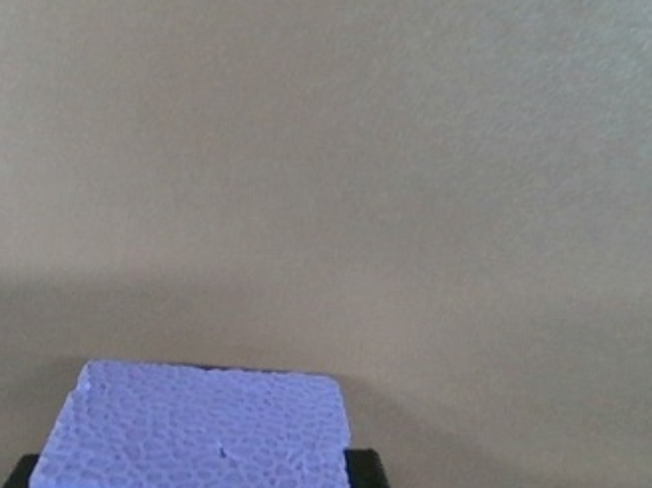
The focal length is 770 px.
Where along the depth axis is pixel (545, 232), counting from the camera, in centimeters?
19.2
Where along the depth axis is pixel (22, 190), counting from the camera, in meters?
0.196
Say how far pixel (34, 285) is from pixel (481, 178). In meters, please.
0.117
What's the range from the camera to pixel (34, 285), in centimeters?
19.8
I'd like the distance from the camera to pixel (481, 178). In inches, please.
7.5
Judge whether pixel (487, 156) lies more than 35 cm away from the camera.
Nope.
